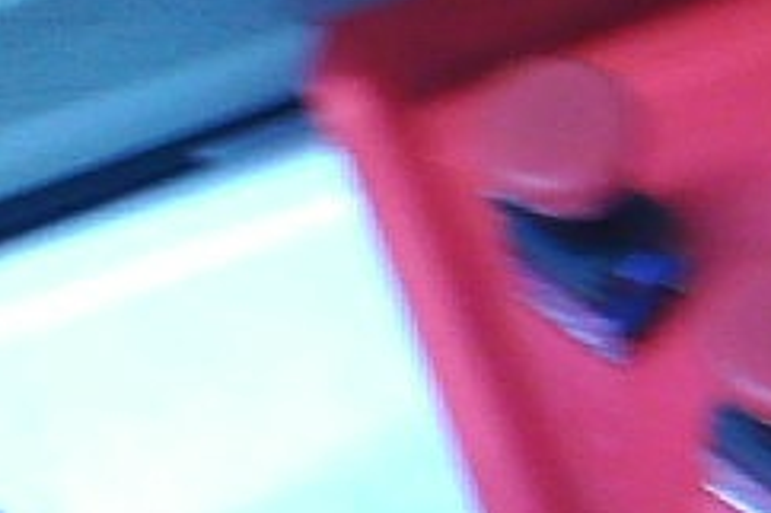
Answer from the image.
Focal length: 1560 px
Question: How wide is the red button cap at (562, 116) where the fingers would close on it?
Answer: 34 mm.

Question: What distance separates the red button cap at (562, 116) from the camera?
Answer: 344 mm.

